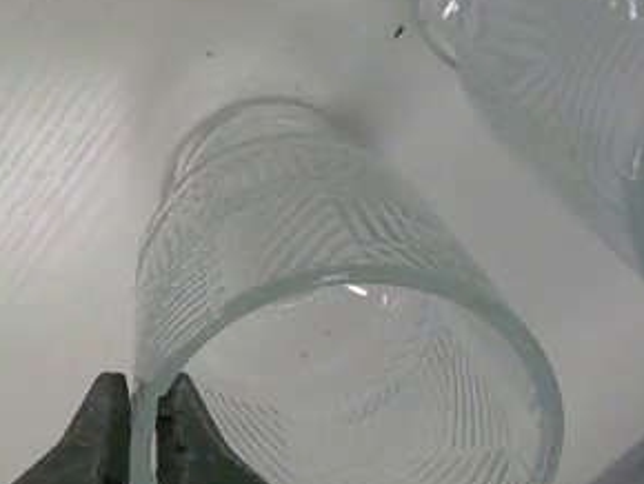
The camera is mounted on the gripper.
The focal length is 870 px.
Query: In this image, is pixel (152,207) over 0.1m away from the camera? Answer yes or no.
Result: yes
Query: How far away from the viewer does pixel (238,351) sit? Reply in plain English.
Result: The distance from the camera to pixel (238,351) comes out to 0.236m.
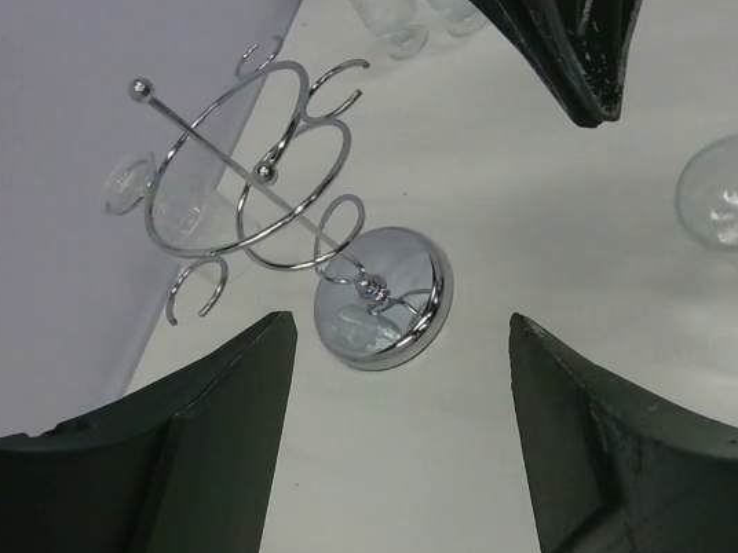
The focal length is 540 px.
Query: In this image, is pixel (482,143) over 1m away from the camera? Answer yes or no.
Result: no
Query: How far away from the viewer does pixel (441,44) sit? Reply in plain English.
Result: The distance from the camera to pixel (441,44) comes out to 0.653m.
